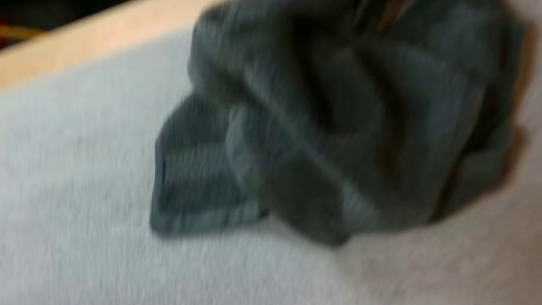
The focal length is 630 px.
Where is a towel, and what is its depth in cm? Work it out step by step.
Pixel: (355, 99)
Edge pixels: (192, 83), (512, 101)
Span in pixels = sqrt((512 - 192)^2 + (101 - 83)^2) = 321 px
Physical span ≈ 20.8 cm
Distance = focal length * physical span / span in pixels = 630 * 20.8 / 321 = 40.8 cm
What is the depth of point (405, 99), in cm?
39.0
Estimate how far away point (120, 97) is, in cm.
60.9
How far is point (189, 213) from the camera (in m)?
0.495
